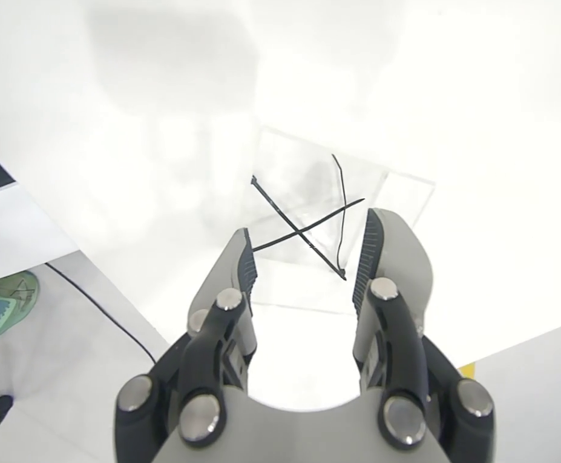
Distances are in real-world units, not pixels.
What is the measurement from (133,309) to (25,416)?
0.707 metres

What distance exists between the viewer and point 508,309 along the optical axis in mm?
246

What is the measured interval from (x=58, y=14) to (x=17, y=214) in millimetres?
491

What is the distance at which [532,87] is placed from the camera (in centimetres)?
15.2

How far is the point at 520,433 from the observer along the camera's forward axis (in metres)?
1.901

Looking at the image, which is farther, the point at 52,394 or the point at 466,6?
the point at 52,394

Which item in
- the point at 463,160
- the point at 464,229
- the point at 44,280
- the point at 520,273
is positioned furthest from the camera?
the point at 44,280

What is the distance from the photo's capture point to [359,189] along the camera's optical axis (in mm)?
175

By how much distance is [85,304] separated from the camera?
0.997 m

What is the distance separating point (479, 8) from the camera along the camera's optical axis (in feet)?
0.432

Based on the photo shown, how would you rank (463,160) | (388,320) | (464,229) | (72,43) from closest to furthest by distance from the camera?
(388,320) → (72,43) → (463,160) → (464,229)

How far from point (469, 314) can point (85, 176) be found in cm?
32.0

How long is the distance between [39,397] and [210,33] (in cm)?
157.7

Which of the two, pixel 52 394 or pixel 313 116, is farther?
pixel 52 394

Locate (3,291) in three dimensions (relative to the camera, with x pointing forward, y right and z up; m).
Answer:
(0.876, -0.801, -0.173)

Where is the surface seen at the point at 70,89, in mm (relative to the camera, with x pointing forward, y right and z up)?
(139, -100, 69)

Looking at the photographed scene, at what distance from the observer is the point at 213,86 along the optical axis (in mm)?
142

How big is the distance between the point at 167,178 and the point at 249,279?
90 millimetres

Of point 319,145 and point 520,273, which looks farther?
point 520,273

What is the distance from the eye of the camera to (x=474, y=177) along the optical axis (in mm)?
177

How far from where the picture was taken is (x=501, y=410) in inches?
67.26

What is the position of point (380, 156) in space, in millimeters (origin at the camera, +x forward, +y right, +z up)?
(165, 65, 48)

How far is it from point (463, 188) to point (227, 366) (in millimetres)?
192
